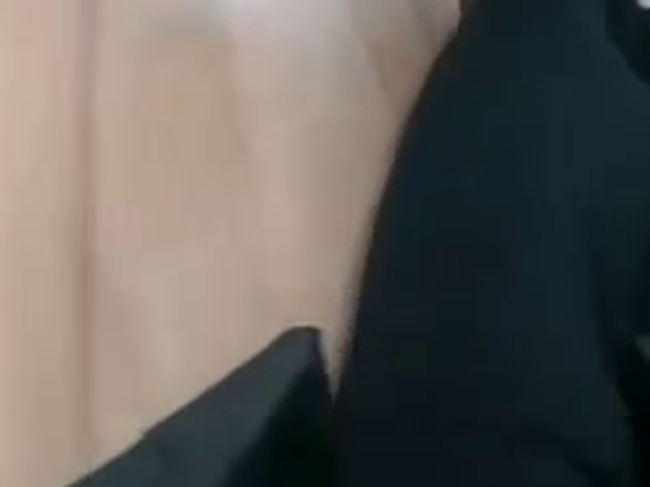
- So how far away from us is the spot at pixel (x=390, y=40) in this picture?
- 172 mm
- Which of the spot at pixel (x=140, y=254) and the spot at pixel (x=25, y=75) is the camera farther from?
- the spot at pixel (x=25, y=75)
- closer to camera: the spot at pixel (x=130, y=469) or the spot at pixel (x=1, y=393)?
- the spot at pixel (x=130, y=469)
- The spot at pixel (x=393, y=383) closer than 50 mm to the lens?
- no
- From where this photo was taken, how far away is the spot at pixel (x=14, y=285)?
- 126 mm
